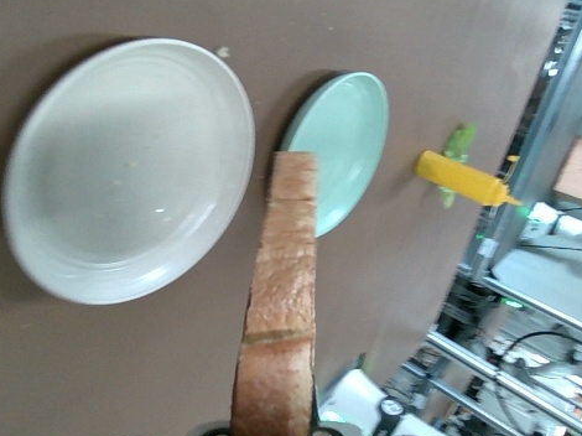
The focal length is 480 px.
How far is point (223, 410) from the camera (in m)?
0.639
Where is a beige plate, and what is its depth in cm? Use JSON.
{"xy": [126, 172], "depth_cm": 33.9}
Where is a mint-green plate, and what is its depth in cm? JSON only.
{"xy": [348, 139], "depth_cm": 57.9}
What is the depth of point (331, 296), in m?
0.773
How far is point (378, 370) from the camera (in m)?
1.270
